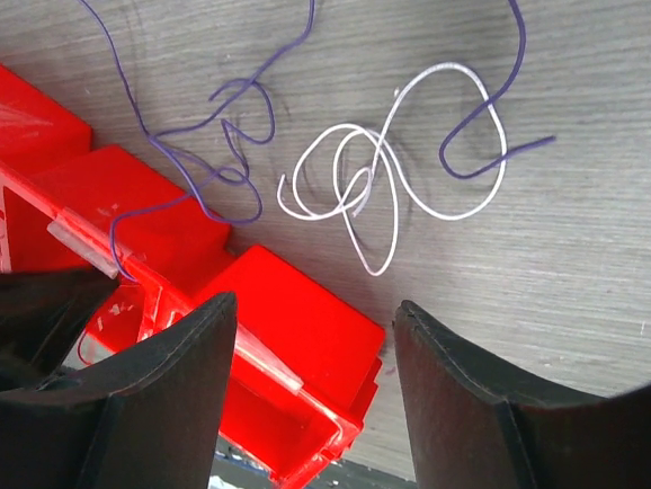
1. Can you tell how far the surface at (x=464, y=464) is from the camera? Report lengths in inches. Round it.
Roughly 3 in.
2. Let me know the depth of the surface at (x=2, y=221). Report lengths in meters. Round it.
Roughly 0.26 m.
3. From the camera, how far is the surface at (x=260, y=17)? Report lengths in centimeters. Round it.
Roughly 21 cm.
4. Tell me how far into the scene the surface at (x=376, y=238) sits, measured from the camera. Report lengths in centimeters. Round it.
Roughly 25 cm.
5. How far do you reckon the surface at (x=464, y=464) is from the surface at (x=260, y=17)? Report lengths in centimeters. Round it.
Roughly 21 cm.
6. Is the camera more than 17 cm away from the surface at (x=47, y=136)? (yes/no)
Yes.
